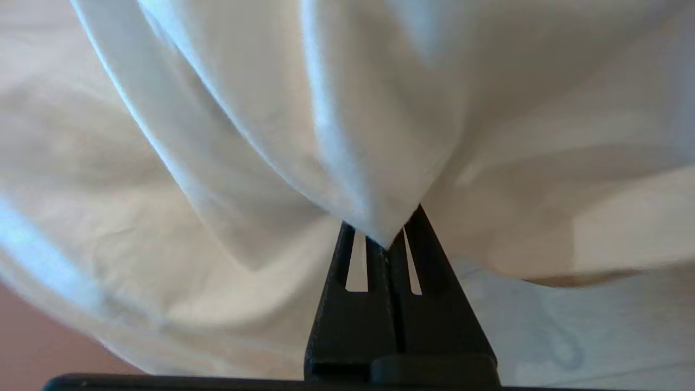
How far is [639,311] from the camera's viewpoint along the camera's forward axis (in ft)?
1.453

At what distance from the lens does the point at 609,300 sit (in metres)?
0.469

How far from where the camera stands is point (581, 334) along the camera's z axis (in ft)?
1.600

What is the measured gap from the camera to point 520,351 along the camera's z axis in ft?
1.791

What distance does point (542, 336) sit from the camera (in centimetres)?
52.6

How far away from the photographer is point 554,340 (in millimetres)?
512
